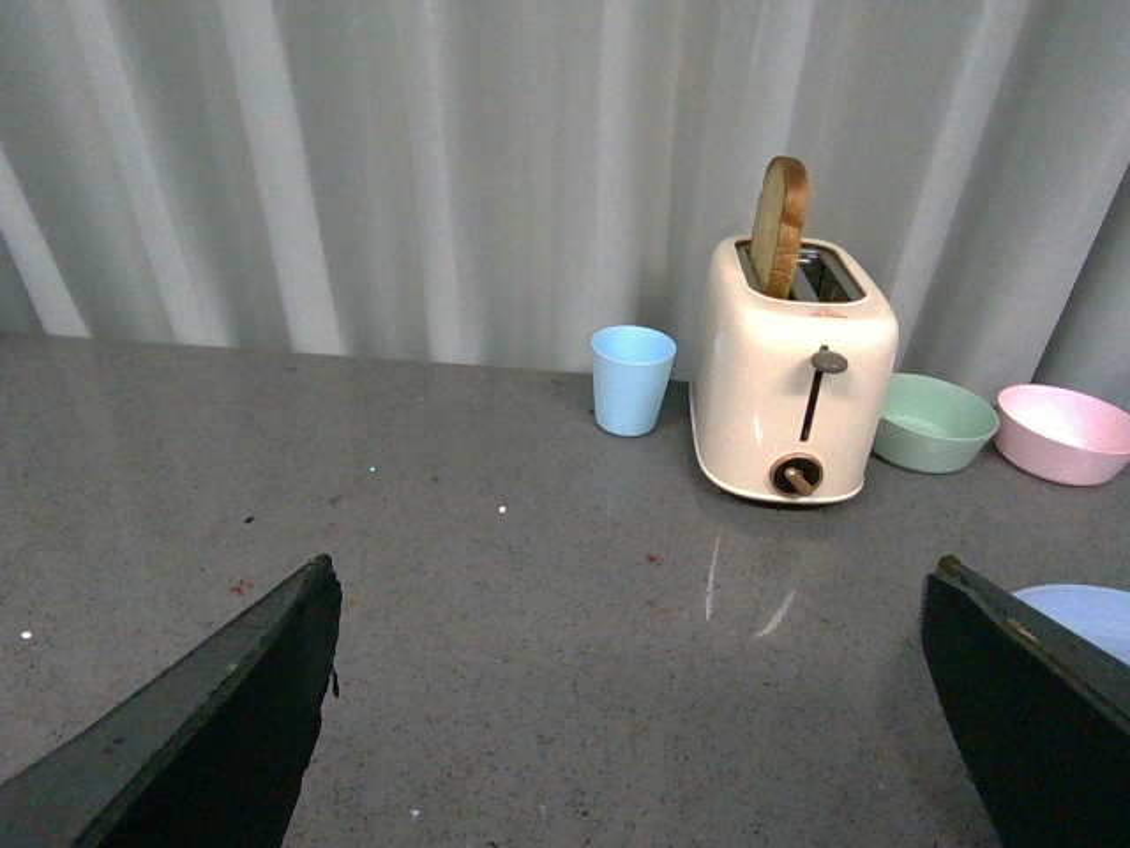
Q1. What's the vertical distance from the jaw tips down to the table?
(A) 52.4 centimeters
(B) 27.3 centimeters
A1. B

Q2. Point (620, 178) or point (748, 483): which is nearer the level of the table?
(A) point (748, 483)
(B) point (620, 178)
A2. A

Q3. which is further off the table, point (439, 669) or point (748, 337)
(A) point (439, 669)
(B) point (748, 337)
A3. B

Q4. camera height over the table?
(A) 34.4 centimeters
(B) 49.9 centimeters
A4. A

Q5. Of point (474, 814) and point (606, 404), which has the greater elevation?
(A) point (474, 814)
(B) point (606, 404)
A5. B

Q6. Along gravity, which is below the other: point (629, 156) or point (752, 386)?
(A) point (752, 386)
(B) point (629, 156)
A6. A

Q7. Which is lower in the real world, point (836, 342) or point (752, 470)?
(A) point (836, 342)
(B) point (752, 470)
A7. B

